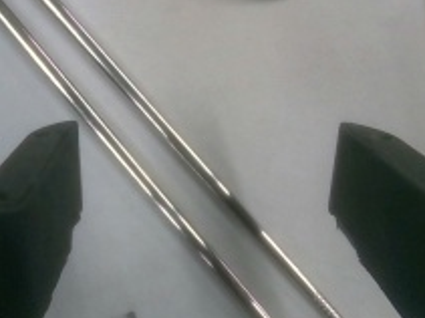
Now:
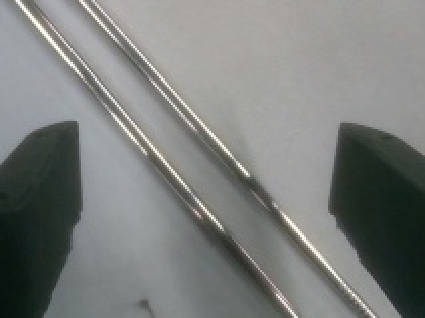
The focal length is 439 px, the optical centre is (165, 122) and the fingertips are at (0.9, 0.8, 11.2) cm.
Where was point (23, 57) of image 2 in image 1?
[16, 82]
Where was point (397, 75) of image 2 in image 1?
[369, 98]
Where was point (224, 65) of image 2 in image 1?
[206, 89]
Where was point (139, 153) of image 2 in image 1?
[126, 174]
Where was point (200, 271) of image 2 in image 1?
[183, 284]
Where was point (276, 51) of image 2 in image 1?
[256, 76]
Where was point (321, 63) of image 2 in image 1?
[298, 87]
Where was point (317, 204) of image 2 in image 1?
[295, 219]
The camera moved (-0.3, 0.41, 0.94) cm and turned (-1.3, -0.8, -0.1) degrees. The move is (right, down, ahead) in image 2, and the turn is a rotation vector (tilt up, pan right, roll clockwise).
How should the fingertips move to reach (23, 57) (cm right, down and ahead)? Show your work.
Match in image 1: (16, 82)
Lens distortion: small
Without the rotation = (16, 82) rotated by (1.3, 0.8, 0.1) degrees = (23, 72)
Disparity in y = 72 - 57 = 15 px
Pixels from centre = 72 - 122 = -50 px
Depth = (focal length * move down - pixels from centre * move ahead) / disparity = (439 * 0.41 - (-50) * 0.94) / 15 = (179.99 - (-47)) / 15 = 226.99 / 15 = 15.1 cm
Right of the camera = (x - centre x) * depth / focal length = (23 - 165) * 15.1 / 439 = -4.9 cm
Down from the camera = (y - centre y) * depth / focal length = (57 - 122) * 15.1 / 439 = -2.2 cm
From the fingertips = (right, down, depth) - fingertips = (-4.9, -2.2, 15.1) - (0.9, 0.8, 11.2) = (-5.8, -3.0, 3.9) cm
Between the fingers? no
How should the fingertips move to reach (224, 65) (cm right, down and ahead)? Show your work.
Match in image 1: (206, 89)
Lens distortion: small
Without the rotation = (206, 89) rotated by (1.3, 0.8, 0.1) degrees = (212, 79)
Disparity in y = 79 - 65 = 14 px
Pixels from centre = 79 - 122 = -43 px
Depth = (focal length * move down - pixels from centre * move ahead) / disparity = (439 * 0.41 - (-43) * 0.94) / 14 = (179.99 - (-40.42)) / 14 = 220.41 / 14 = 15.7 cm
Right of the camera = (x - centre x) * depth / focal length = (224 - 165) * 15.7 / 439 = 2.1 cm
Down from the camera = (y - centre y) * depth / focal length = (65 - 122) * 15.7 / 439 = -2.0 cm
From the fingertips = (right, down, depth) - fingertips = (2.1, -2.0, 15.7) - (0.9, 0.8, 11.2) = (1.2, -2.8, 4.5) cm
Between the fingers? no
